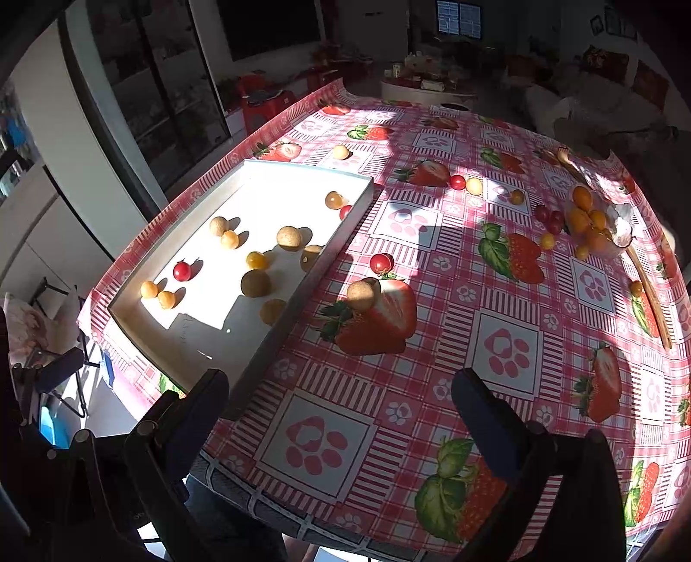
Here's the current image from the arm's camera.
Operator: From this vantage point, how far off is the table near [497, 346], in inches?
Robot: 7.8
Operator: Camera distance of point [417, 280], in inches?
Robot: 9.6
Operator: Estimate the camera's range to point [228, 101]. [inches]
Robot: 63.9
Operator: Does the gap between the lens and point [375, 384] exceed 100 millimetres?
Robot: Yep
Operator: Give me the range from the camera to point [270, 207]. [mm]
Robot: 323
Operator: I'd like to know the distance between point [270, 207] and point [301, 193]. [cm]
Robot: 4.6
